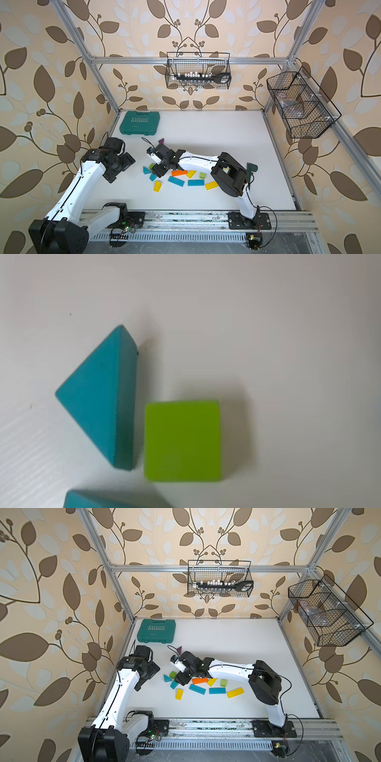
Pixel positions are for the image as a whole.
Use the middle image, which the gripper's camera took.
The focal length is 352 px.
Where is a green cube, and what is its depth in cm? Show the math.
Position in the image: (182, 439)
Edges: (144, 441), (221, 441)
Span in the image = 221 − 144 = 77 px
Physical span ≈ 2.9 cm
Depth = focal length × physical span ÷ span in the image = 352 × 2.9 ÷ 77 = 13.3 cm
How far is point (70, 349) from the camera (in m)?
0.18
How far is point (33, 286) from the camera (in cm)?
18.9
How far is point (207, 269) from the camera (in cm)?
17.6
